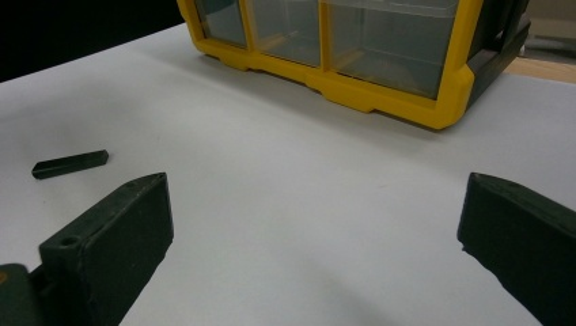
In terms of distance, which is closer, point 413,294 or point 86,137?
point 413,294

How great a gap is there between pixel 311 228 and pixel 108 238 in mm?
137

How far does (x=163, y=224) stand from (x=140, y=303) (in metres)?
0.11

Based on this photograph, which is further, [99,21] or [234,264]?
[99,21]

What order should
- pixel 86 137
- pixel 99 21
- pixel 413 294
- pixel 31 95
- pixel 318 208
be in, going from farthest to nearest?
pixel 99 21 > pixel 31 95 > pixel 86 137 > pixel 318 208 > pixel 413 294

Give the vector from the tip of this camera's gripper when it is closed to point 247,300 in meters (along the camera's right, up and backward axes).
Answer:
(-0.030, -0.066, -0.043)

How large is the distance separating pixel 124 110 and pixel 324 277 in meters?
0.31

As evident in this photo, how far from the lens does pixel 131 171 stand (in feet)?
0.84

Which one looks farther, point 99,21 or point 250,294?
point 99,21

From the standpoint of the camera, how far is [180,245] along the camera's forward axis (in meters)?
0.19

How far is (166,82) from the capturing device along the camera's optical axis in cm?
40.0

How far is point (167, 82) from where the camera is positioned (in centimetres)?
39.9

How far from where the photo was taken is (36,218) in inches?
8.84

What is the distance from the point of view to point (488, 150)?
0.728 ft

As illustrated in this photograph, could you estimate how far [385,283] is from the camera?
153 mm

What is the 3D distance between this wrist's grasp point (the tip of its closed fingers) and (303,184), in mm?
106

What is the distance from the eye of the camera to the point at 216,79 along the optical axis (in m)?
0.38

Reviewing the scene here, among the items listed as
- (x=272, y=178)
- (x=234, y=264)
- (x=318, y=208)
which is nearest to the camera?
(x=234, y=264)

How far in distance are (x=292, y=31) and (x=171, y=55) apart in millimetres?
265

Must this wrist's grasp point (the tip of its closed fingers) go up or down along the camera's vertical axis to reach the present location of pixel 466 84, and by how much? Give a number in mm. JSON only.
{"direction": "up", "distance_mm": 61}

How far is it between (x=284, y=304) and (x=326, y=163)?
0.11m

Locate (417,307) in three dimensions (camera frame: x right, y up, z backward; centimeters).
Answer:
(6.3, -7.0, -14.2)

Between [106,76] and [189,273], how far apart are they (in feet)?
1.30

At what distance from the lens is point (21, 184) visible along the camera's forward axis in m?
0.26

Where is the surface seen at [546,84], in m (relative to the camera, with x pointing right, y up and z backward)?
(0.249, 0.075, -0.281)

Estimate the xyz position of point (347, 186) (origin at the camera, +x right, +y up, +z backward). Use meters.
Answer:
(0.042, -0.017, -0.210)

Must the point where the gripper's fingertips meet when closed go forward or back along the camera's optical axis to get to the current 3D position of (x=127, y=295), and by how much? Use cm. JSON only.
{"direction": "back", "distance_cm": 4.4}
